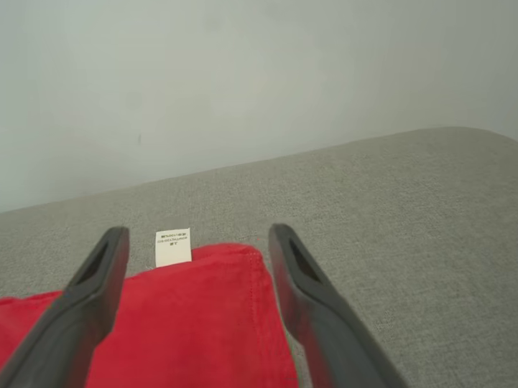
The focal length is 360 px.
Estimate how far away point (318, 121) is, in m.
0.535
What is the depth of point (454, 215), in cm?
26.3
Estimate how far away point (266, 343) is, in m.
0.195
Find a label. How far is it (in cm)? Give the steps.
Position in the image: (174, 245)
Edges: (155, 249), (190, 246)
Apparent span = √((190 − 155)² + (249 − 246)²) = 35 px
Actual span ≈ 2.5 cm
Depth = focal length × actual span / apparent span = 360 × 2.5 / 35 = 25.7 cm
